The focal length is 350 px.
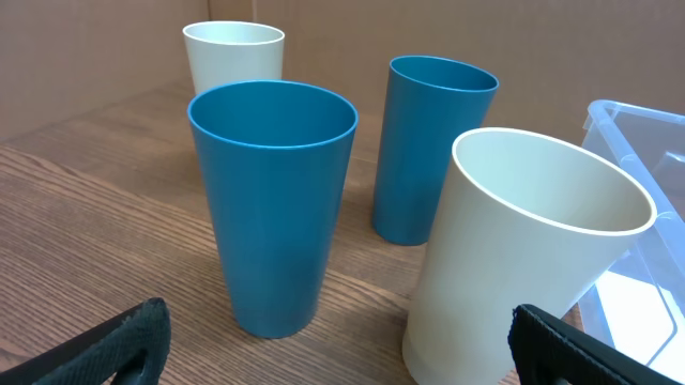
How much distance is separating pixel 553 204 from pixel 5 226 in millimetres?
449

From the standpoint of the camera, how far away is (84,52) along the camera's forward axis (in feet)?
1.572

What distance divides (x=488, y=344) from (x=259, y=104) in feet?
0.642

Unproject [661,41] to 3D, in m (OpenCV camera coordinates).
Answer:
(0.397, -0.191, 0.431)

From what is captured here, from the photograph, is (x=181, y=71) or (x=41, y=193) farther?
(x=181, y=71)

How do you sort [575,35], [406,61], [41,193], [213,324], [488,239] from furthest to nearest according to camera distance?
[575,35]
[41,193]
[406,61]
[213,324]
[488,239]

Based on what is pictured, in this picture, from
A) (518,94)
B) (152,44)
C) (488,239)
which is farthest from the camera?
(152,44)

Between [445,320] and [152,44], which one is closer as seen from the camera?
[445,320]

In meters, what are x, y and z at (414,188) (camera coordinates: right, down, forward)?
(0.063, -0.005, 0.311)

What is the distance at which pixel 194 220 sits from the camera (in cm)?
35.0

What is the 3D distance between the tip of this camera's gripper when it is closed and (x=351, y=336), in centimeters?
18.7

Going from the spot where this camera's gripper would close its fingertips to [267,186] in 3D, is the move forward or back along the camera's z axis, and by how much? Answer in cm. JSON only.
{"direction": "forward", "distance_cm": 7.1}

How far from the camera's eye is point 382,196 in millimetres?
340

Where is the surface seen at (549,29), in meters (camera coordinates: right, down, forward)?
(0.278, -0.223, 0.465)

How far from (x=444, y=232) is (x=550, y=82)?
1.455ft

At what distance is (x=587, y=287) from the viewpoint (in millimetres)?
156

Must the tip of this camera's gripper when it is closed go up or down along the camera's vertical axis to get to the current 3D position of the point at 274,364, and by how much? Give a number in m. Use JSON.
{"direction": "down", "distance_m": 0.086}

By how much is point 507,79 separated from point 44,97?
64.5 cm

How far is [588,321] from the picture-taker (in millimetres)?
297

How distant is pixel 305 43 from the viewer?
0.604 metres

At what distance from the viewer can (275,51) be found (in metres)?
0.323

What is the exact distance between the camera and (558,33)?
464mm

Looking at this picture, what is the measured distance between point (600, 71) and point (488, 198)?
18.34 inches

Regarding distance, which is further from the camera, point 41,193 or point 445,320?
point 41,193

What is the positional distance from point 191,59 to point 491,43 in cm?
40.8

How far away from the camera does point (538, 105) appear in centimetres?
51.8

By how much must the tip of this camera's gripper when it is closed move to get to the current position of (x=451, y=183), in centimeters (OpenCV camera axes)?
(5.2, -3.9, 7.1)
